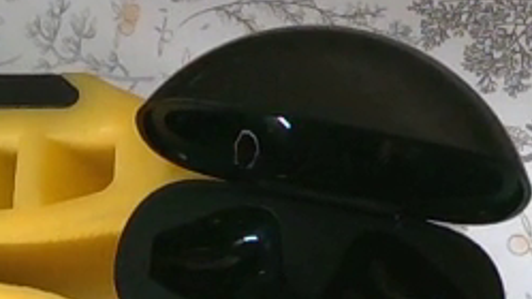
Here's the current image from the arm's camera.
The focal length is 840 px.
Q: Suppose a robot drags the lid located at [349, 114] a little to the right. Relative to the image, is that away from the centre or toward the centre?
A) toward the centre B) away from the centre
A: B
Q: To slide the lid toward the centre of the photo, which side of it should you push on, left or right?
A) left B) right
A: B
